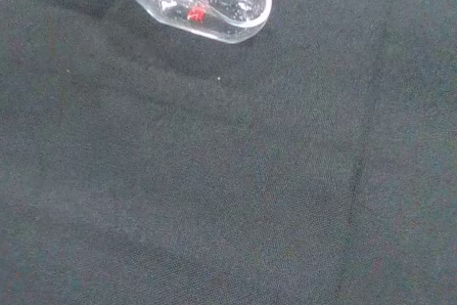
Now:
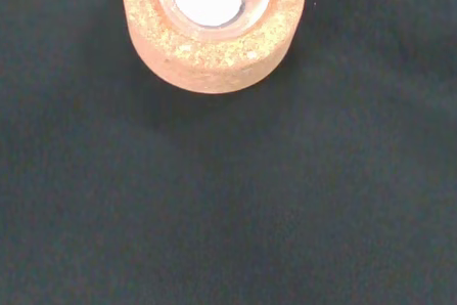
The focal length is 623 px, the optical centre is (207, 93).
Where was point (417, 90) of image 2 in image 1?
[55, 206]
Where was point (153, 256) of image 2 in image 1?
out of view
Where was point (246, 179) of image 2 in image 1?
out of view
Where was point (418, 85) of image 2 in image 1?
[57, 199]
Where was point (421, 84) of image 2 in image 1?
[61, 198]
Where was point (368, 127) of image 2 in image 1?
out of view
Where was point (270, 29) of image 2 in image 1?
out of view
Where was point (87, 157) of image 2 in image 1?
out of view
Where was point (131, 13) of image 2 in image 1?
out of view
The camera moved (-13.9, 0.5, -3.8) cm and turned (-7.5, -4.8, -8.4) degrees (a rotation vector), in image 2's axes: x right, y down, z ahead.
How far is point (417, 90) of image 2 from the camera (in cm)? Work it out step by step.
Match in image 1: (55, 206)
Lens distortion: small
Without the rotation = (55, 206) rotated by (7.5, 4.8, 8.4) degrees = (102, 103)
Shift in x = 102 − 417 = -315 px
Pixels from centre = 102 − 207 = -105 px
Depth = (focal length × move right − pixels from centre × move ahead) ÷ shift = (623 × (-13.9) − (-105) × (-3.8)) ÷ (-315) = (-8659.7 − 399) ÷ (-315) = -9058.7 ÷ (-315) = 28.8 cm
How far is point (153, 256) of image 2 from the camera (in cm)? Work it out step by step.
Match in image 1: out of view, so can't triangulate
Estimated depth ≈ 25.6 cm
